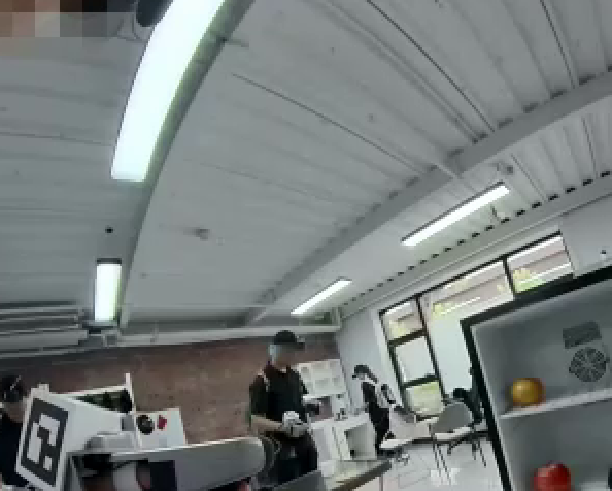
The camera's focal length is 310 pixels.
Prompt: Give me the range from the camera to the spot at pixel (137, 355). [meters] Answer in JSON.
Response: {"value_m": 4.11}

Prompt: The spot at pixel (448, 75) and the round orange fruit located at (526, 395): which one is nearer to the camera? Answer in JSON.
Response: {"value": "round orange fruit located at (526, 395)"}

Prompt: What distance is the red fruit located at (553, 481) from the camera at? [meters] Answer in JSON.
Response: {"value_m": 0.34}

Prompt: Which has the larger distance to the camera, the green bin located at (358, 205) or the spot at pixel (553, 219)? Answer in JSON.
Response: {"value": null}

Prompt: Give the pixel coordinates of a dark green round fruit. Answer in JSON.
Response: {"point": null}

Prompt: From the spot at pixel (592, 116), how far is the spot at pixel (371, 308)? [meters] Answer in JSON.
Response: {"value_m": 3.73}

